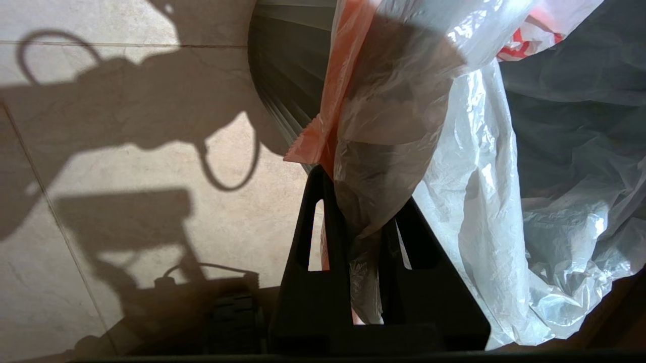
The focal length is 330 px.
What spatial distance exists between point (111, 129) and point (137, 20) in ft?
0.398

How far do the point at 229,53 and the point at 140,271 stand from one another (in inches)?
13.06

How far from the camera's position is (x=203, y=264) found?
0.488 m

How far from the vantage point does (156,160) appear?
39.5 cm

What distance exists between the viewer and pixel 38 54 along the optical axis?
31.8 cm

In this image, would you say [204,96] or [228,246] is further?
[228,246]

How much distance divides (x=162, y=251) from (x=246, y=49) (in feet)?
0.979

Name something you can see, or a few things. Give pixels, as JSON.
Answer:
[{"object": "small round black plastic bin", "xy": [288, 75]}]

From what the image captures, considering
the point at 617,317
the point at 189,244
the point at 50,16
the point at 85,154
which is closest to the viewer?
the point at 50,16

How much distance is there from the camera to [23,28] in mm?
306

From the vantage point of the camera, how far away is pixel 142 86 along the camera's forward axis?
0.352m

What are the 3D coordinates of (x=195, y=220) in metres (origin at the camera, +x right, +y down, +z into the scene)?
(-0.171, 0.050, 0.449)

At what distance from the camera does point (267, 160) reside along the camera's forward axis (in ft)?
1.418

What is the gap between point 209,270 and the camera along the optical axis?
49.6 centimetres

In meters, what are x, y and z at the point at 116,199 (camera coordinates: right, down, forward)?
(-0.254, 0.020, 0.407)

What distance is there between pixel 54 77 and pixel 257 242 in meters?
0.308

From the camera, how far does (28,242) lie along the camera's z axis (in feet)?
1.343

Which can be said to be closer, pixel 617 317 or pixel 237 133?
pixel 237 133
